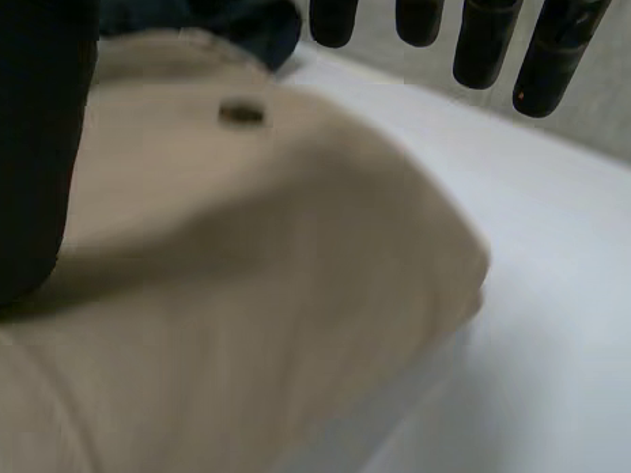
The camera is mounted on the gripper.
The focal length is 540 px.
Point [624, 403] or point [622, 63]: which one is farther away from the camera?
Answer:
point [622, 63]
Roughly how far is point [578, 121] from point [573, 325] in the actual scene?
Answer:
34.6 cm
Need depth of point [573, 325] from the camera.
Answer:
28.4 cm
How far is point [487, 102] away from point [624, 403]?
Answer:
43.8 cm
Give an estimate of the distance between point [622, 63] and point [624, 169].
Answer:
10.2 cm
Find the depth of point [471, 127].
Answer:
55.0 cm
